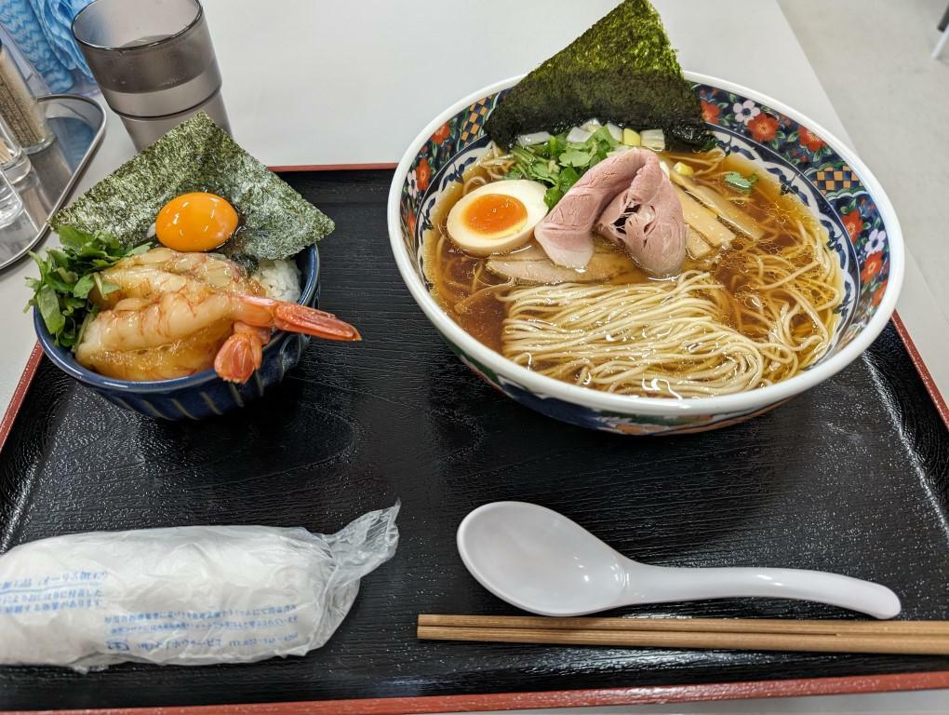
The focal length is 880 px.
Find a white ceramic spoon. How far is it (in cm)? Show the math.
Pixel: (613, 581)
Opposite edges: (458, 543), (898, 604)
Span in the image = √((898 − 458)² + (604 − 543)²) = 444 px
True span ≈ 16.2 cm
Depth = focal length × true span / span in the image = 880 × 16.2 / 444 = 32.1 cm
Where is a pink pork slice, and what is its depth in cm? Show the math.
Pixel: (618, 216)
Opposite edges: (534, 229), (680, 208)
Span in the image = √((680 − 534)² + (229 − 208)²) = 148 px
True span ≈ 6.6 cm
Depth = focal length × true span / span in the image = 880 × 6.6 / 148 = 39.2 cm
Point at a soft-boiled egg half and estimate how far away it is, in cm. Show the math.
Pixel: (497, 217)
Opposite edges: (449, 237), (546, 191)
Span in the image = √((546 − 449)² + (237 − 191)²) = 107 px
True span ≈ 5.1 cm
Depth = focal length × true span / span in the image = 880 × 5.1 / 107 = 41.9 cm
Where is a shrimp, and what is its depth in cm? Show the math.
Pixel: (190, 320)
Opposite edges: (87, 323), (354, 329)
Span in the image = √((354 − 87)² + (329 − 323)²) = 267 px
True span ≈ 10.6 cm
Depth = focal length × true span / span in the image = 880 × 10.6 / 267 = 34.9 cm
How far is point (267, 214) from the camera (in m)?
0.40
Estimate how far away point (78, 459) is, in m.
0.36
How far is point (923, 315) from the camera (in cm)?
47.7
